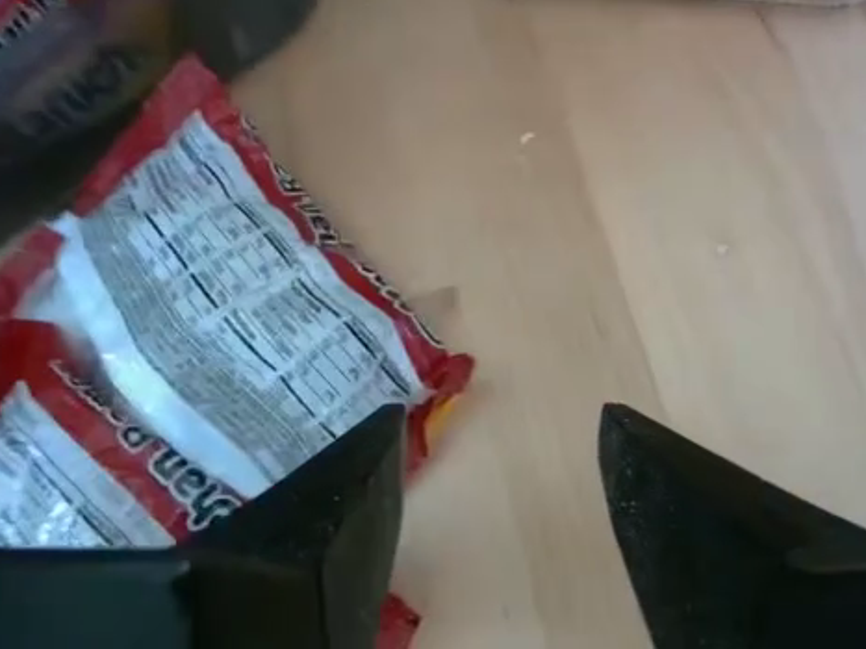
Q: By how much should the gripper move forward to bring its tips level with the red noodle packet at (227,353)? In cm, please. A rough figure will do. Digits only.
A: 5
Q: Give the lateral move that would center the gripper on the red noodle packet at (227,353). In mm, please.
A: 67 to the left
